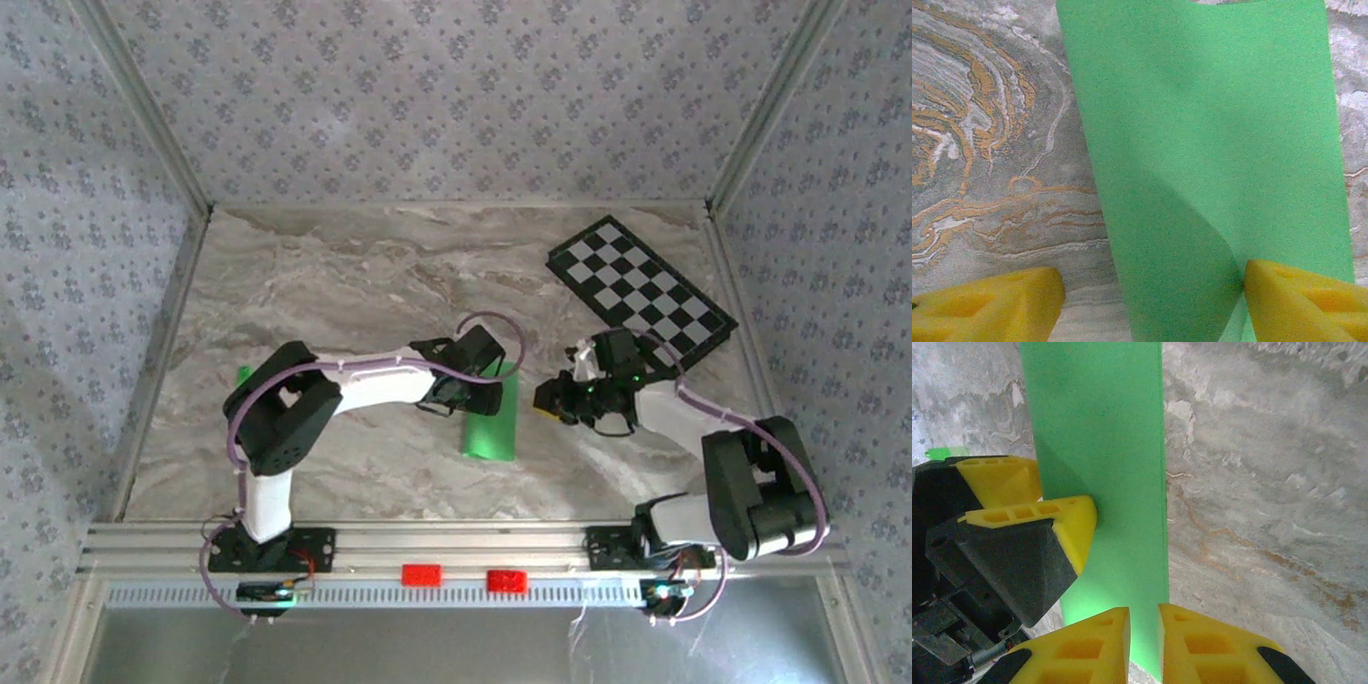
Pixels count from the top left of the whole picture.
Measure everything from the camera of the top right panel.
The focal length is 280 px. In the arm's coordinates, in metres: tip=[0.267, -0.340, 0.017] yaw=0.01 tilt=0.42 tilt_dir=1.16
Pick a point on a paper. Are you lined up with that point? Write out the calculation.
Paper: at (1197, 142)
Going straight down, the gripper lands at: (1147, 276)
Error right in the image ≈ 0.015 m
Error up in the image ≈ 0.044 m
Image right, in the arm's axes = (cos(yaw), sin(yaw)) = (cos(0.01), sin(0.01)) = (1.000, 0.010)
Image up, in the arm's axes = (-sin(yaw), cos(yaw)) = (-0.010, 1.000)
Move = error right · image right + error up · image up = 0.015 · (1.000, 0.010) + 0.044 · (-0.010, 1.000) = (0.015, 0.044) m
Goal = tip + move = (0.267, -0.340) + (0.015, 0.044) = (0.282, -0.296) m
Distance to move = √(0.015² + 0.044²) = 0.046 m
Lined up (within 0.02 m)? 0.046 ≥ 0.02, so no
